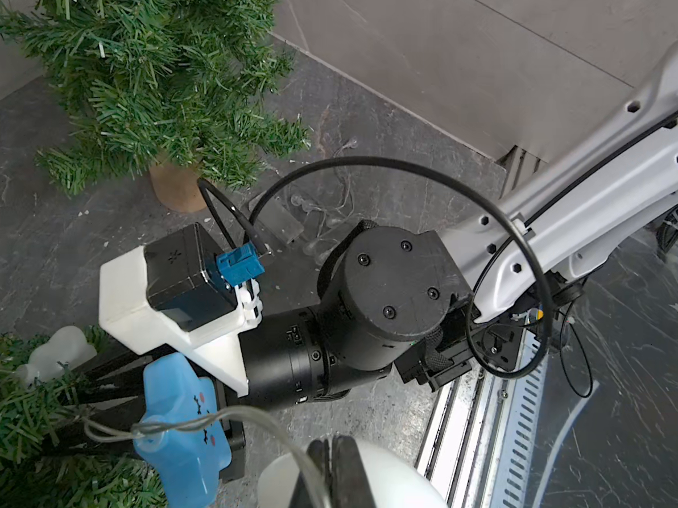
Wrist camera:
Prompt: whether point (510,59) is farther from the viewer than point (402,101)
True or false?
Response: False.

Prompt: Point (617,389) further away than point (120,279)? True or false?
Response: True.

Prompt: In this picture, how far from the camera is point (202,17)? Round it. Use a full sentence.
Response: Measured from the camera, point (202,17) is 31 cm away.

